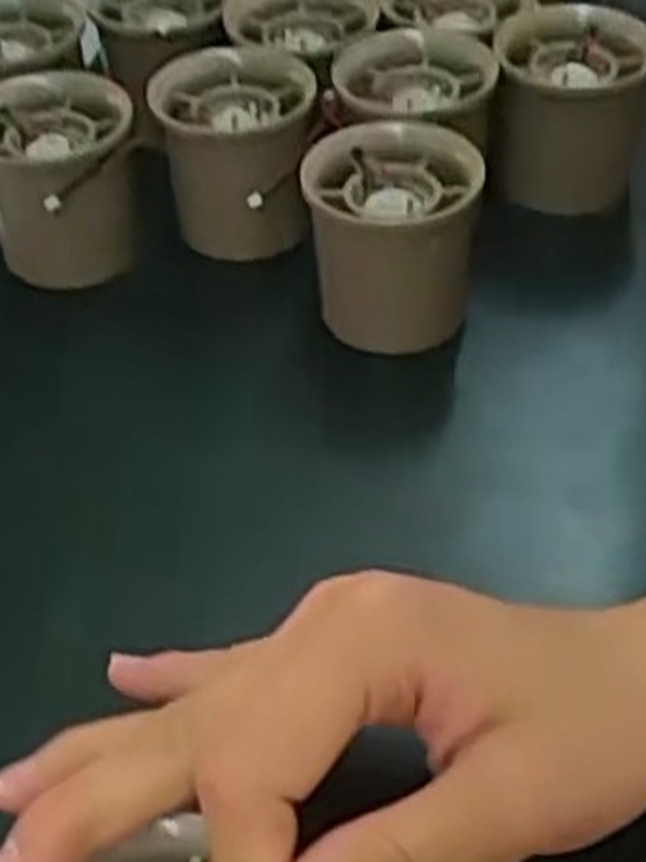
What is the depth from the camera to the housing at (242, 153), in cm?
44.9
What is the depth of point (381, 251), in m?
0.39
